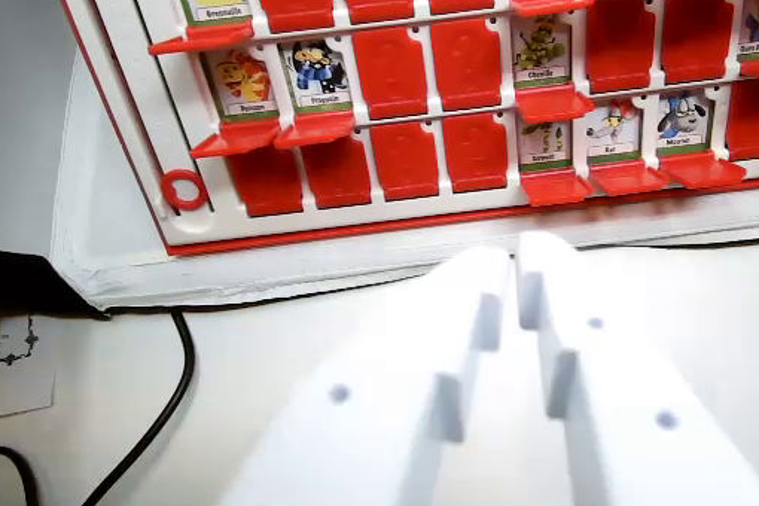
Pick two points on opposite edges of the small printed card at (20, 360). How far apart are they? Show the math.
Physical span ≈ 4.8 cm
Edge pixels: (20, 316), (20, 412)
Span in the image = 412 − 316 = 96 px
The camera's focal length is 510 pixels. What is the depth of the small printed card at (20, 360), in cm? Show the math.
Distance from the camera = focal length × physical span ÷ span in the image = 510 × 4.8 ÷ 96 = 25.5 cm
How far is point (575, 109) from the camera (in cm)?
20.4
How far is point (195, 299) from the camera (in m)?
0.25
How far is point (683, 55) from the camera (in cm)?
22.1
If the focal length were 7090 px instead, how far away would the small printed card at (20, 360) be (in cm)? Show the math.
Distance from the camera = focal length × physical span ÷ span in the image = 7090 × 4.8 ÷ 96 = 354.5 cm
